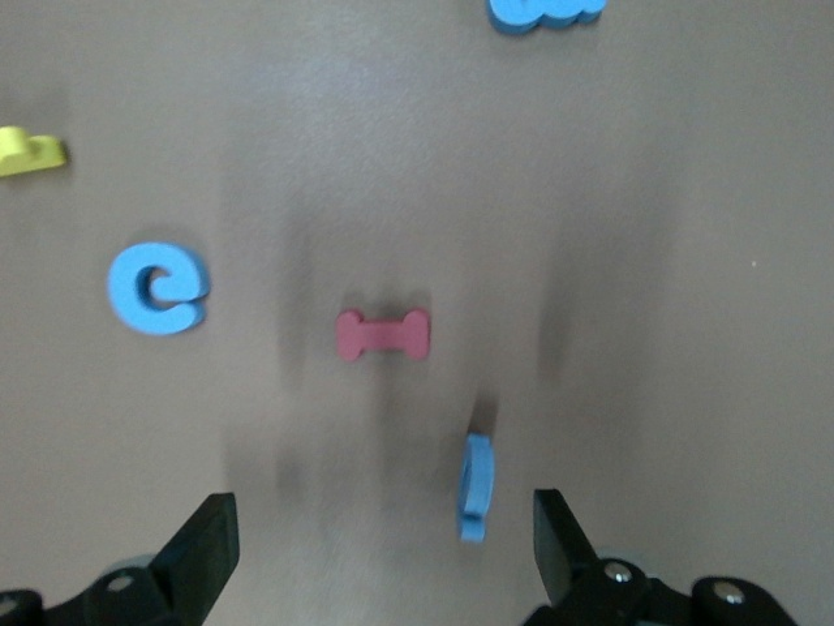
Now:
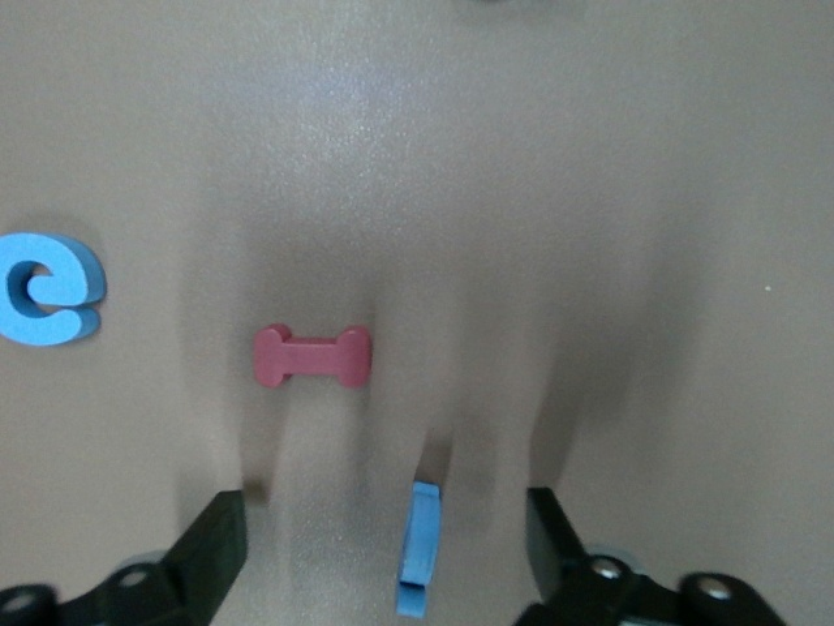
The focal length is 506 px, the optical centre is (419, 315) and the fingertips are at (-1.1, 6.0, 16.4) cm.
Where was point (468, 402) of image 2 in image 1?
[509, 368]
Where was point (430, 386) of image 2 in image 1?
[478, 356]
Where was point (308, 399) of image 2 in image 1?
[380, 369]
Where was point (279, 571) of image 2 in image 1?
[356, 514]
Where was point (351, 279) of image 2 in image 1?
[410, 270]
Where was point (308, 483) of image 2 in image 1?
[381, 439]
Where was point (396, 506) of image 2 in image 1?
[452, 456]
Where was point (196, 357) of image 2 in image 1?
[286, 339]
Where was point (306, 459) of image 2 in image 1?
[380, 419]
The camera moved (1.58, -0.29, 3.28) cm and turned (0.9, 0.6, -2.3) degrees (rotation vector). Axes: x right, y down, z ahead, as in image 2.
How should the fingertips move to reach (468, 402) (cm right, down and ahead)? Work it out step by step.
In image 1: (509, 368)
Lens distortion: small
Corrected for the turn = (509, 368) rotated by (-0.9, -0.6, 2.3) degrees = (501, 379)
Disparity in x = 501 − 468 = 33 px
Pixels from centre = 501 − 419 = 82 px
Depth = (focal length × move right − pixels from centre × move ahead) / disparity = (506 × 1.58 − 82 × 3.28) / 33 = (799.48 − 268.96) / 33 = 530.52 / 33 = 16.1 cm
Right of the camera = (x − centre x) × depth / focal length = (468 − 419) × 16.1 / 506 = 1.6 cm
Down from the camera = (y − centre y) × depth / focal length = (402 − 315) × 16.1 / 506 = 2.8 cm
Offset = (right, down, depth) − fingertips = (1.6, 2.8, 16.1) − (-1.1, 6.0, 16.4) = (2.7, -3.2, -0.3) cm
Between the fingers? no
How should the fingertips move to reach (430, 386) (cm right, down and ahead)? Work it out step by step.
In image 1: (478, 356)
Lens distortion: small
Corrected for the turn = (478, 356) rotated by (-0.9, -0.6, 2.3) degrees = (471, 366)
Disparity in x = 471 − 430 = 41 px
Pixels from centre = 471 − 419 = 52 px
Depth = (focal length × move right − pixels from centre × move ahead) / disparity = (506 × 1.58 − 52 × 3.28) / 41 = (799.48 − 170.56) / 41 = 628.92 / 41 = 15.3 cm
Right of the camera = (x − centre x) × depth / focal length = (430 − 419) × 15.3 / 506 = 0.3 cm
Down from the camera = (y − centre y) × depth / focal length = (386 − 315) × 15.3 / 506 = 2.1 cm
Offset = (right, down, depth) − fingertips = (0.3, 2.1, 15.3) − (-1.1, 6.0, 16.4) = (1.4, -3.9, -1.1) cm
Between the fingers? no
